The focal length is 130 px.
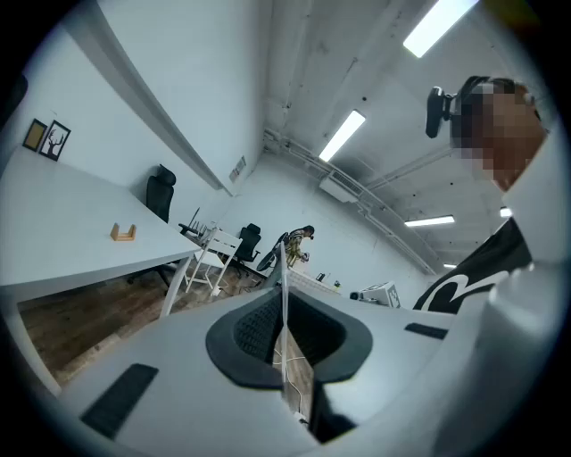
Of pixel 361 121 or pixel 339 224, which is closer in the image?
pixel 361 121

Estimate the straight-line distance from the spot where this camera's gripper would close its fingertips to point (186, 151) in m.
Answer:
1.670

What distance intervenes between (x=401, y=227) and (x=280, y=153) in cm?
377.8

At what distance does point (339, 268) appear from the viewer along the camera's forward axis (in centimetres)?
301.5

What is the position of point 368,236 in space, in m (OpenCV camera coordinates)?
(2.186, 0.239, 3.181)

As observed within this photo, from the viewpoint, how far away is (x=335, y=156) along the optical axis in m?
2.280

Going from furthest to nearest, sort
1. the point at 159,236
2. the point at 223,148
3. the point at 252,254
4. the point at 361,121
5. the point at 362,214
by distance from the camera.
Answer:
1. the point at 362,214
2. the point at 252,254
3. the point at 223,148
4. the point at 361,121
5. the point at 159,236

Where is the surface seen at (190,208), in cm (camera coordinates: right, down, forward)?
(-132.4, -26.3, 167.3)

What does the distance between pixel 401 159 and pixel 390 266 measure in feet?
9.940

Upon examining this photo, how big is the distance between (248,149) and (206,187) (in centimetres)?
101.6

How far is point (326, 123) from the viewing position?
1.694 meters

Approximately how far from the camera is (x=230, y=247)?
52.83 inches

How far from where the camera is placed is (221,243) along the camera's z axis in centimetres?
125.5

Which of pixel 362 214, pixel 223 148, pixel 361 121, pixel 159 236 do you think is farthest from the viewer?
pixel 362 214

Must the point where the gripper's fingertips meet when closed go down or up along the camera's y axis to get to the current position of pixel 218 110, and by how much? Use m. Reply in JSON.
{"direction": "up", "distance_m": 1.252}

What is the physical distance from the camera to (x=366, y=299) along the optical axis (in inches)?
8.55

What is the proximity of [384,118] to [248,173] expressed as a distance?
101.53 inches

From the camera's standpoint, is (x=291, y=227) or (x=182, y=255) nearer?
(x=182, y=255)

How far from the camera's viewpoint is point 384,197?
8.343 ft

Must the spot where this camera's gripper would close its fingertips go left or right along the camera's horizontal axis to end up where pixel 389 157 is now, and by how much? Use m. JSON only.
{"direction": "right", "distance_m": 1.633}

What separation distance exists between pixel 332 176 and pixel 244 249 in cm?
226.6

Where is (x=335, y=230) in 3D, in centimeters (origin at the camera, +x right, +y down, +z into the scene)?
(119.7, 8.9, 305.8)

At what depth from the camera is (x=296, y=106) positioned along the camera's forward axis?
5.319 ft

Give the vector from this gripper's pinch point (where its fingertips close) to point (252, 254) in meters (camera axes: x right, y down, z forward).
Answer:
(-0.664, 0.516, 2.562)

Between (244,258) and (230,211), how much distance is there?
1073mm

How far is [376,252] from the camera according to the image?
318.9cm

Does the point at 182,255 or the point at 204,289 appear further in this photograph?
the point at 204,289
